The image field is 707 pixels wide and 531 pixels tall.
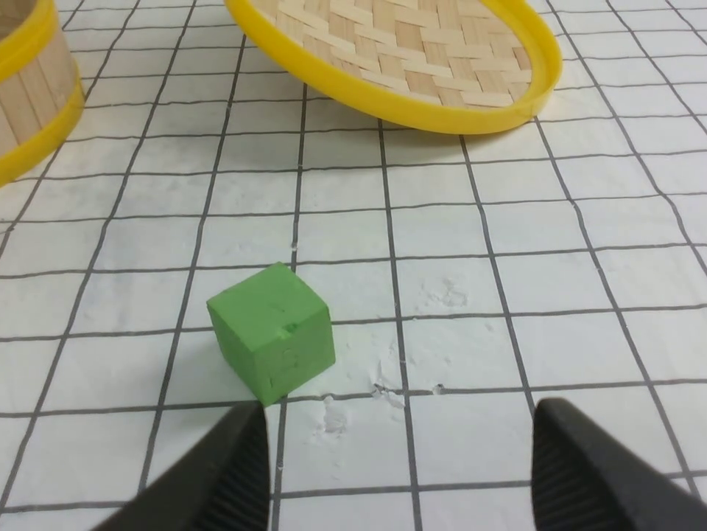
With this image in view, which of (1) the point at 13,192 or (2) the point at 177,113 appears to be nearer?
(1) the point at 13,192

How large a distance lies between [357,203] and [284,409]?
13.4 cm

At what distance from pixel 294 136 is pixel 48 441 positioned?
0.732 ft

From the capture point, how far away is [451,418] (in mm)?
255

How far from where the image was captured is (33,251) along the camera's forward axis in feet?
1.11

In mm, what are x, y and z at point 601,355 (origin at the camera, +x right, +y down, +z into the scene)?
(102, 37, 273)

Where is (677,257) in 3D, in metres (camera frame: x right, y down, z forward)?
(0.153, -0.004, 0.313)

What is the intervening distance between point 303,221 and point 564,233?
13.2 cm

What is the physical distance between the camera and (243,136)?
1.343 feet

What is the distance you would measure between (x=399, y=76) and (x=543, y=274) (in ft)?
0.56

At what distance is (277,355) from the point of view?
248 mm

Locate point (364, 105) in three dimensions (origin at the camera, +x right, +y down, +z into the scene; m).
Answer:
(0.006, -0.086, 0.363)

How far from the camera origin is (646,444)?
24.3 centimetres

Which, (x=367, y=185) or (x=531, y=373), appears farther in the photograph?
(x=367, y=185)

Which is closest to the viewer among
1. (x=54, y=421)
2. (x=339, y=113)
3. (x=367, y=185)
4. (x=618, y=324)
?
(x=54, y=421)

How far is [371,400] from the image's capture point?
0.26 meters

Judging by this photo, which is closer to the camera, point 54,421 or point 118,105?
point 54,421

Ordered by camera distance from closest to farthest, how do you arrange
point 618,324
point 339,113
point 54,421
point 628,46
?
1. point 54,421
2. point 618,324
3. point 339,113
4. point 628,46

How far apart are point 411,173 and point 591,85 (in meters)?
0.15

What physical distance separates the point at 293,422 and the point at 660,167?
249 mm

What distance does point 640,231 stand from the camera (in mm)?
328

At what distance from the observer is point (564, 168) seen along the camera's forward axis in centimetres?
36.9

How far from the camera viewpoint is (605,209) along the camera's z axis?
342 millimetres
